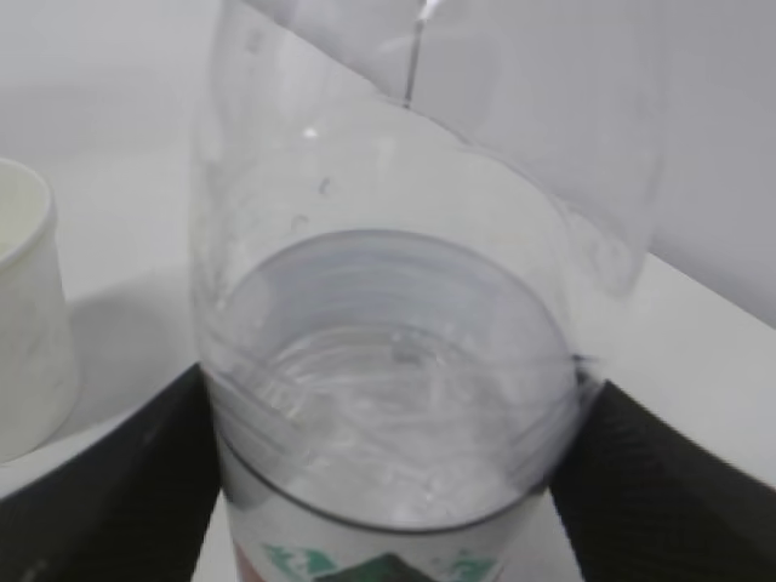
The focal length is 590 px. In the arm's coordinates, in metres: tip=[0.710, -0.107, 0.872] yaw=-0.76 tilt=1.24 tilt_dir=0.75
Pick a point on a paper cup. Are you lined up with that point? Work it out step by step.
Paper cup: at (39, 376)
Spot straight below the gripper: below the picture
Error right in the picture ≈ -0.101 m
Error up in the picture ≈ 0.053 m
Picture right, in the arm's axes = (cos(yaw), sin(yaw)) = (cos(-0.76), sin(-0.76)) = (0.725, -0.689)
Picture up, in the arm's axes = (-sin(yaw), cos(yaw)) = (0.689, 0.725)
Move = error right × picture right + error up × picture up = -0.101 × (0.725, -0.689) + 0.053 × (0.689, 0.725) = (-0.037, 0.108) m
New position = tip + move = (0.710, -0.107) + (-0.037, 0.108) = (0.673, 0.001) m
Length of the move = √((-0.037)² + 0.108²) = 0.114 m
Lined up (within 0.02 m)? 0.114 ≥ 0.02, so no
